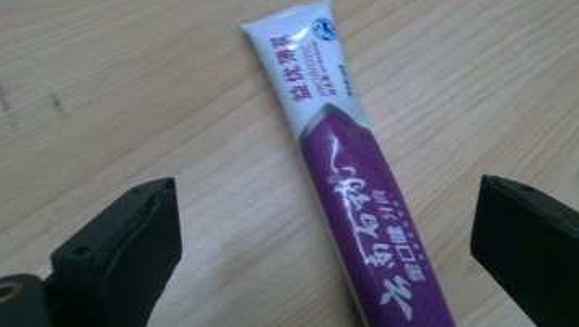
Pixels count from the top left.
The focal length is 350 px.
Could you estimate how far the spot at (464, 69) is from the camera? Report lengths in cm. Around 17.8 centimeters.
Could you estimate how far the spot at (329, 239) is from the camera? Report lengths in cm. Around 15.2 centimeters.
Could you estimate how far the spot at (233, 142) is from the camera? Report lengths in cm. Around 16.5 centimeters.
